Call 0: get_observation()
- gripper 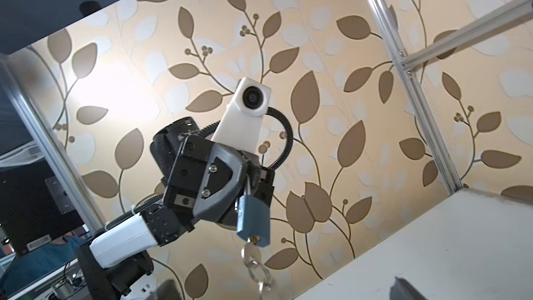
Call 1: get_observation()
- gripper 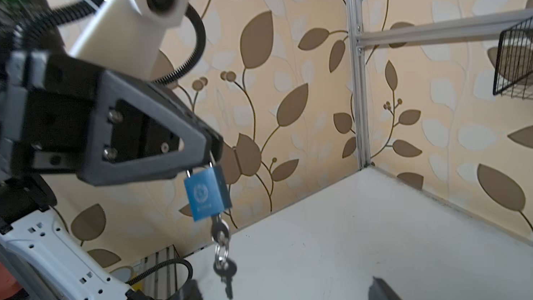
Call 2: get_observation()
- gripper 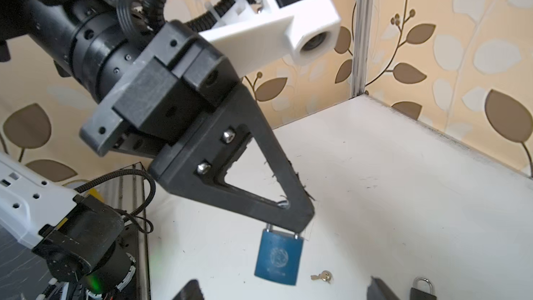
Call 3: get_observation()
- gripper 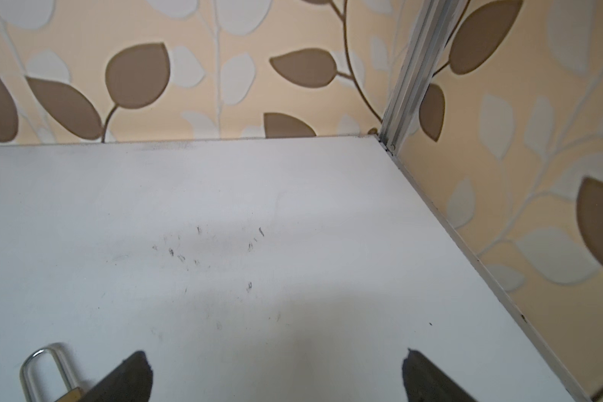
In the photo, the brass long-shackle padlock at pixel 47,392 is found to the left of the gripper.
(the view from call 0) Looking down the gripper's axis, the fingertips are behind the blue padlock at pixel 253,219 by 5.7 cm.
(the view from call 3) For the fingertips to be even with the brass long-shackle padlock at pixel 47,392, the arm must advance 5.0 cm.
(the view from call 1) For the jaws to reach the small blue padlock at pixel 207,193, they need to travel 4.2 cm to the left, 0.9 cm up and 5.0 cm forward.
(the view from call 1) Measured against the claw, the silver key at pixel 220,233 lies left.
